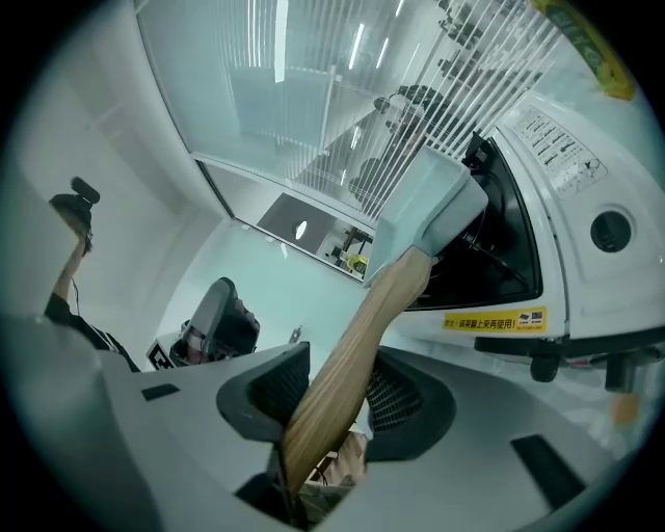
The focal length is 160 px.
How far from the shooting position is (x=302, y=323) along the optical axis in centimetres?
150.6

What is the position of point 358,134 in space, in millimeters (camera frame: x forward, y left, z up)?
(448, -82, 460)

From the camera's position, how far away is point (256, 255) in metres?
1.602

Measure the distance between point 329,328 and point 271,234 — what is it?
3.970ft

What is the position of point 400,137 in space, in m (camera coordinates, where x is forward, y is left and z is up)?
(0.396, -0.208, 0.412)

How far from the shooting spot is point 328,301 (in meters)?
1.601

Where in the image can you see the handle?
(365, 333)

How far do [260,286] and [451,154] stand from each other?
171.9 centimetres

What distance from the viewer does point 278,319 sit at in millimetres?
1479

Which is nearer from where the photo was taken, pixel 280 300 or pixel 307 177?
pixel 307 177

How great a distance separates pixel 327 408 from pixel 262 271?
1686 mm

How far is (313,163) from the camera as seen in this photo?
25.18 inches

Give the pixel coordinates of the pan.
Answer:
[420,204]

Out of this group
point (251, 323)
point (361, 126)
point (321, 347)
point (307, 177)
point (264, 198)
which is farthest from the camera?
point (264, 198)

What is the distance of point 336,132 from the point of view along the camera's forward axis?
1.546ft

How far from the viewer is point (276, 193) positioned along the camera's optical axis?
1.968 m

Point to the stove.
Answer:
(560, 238)

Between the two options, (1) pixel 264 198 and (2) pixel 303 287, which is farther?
(1) pixel 264 198

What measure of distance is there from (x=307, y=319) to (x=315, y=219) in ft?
5.931

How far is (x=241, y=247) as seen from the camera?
5.229ft
